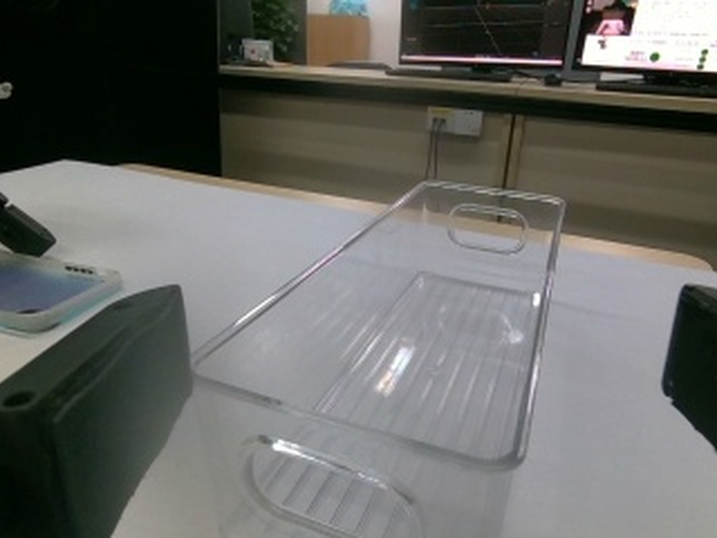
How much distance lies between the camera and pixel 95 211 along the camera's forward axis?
498mm

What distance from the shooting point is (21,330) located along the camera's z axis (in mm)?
297

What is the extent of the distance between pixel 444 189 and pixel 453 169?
4.139 ft

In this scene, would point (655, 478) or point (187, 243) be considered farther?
point (187, 243)

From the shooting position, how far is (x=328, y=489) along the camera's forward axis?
7.61 inches

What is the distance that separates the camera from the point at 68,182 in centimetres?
58.5

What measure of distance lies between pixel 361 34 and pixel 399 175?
2436 mm

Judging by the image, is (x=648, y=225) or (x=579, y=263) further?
(x=648, y=225)

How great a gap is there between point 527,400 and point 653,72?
175.8 cm

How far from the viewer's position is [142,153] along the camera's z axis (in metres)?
1.546

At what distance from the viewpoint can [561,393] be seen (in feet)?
0.818

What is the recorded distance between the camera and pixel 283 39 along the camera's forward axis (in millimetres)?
3522

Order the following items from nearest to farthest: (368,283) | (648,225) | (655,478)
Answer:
1. (655,478)
2. (368,283)
3. (648,225)

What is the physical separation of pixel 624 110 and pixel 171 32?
1168 millimetres

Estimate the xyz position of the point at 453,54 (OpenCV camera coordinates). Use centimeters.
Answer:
(34.6, -77.5, 174.2)

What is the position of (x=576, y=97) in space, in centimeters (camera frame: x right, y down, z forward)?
(47.9, -37.6, 104.0)

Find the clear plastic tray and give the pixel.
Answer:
(435, 337)

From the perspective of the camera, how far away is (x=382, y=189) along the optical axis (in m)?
1.657
